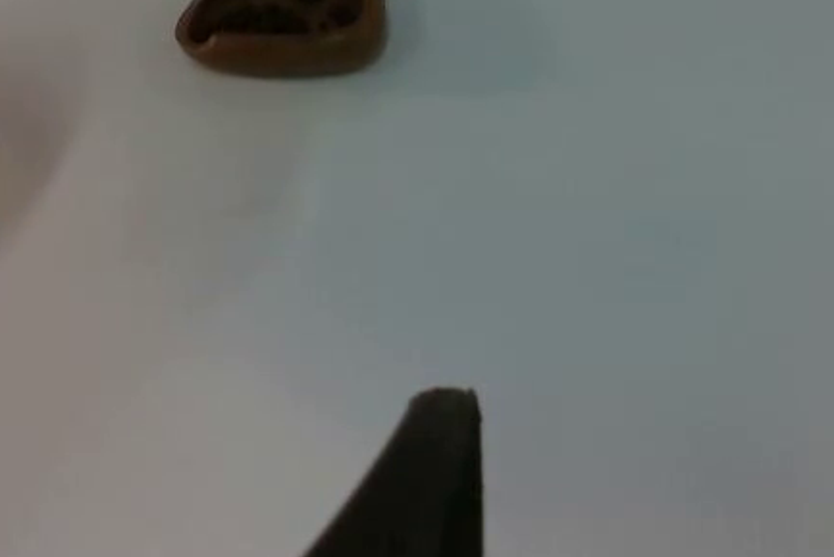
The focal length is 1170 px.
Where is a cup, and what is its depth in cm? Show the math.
Pixel: (286, 10)
Edges: (183, 13), (387, 5)
Span in pixels = sqrt((387 - 183)^2 + (13 - 5)^2) = 204 px
Physical span: about 9.0 cm
Distance from the camera = focal length * physical span / span in pixels = 1170 * 9.0 / 204 = 51.6 cm
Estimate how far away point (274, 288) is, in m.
0.46
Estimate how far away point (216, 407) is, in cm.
43.0
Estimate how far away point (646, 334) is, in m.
0.44
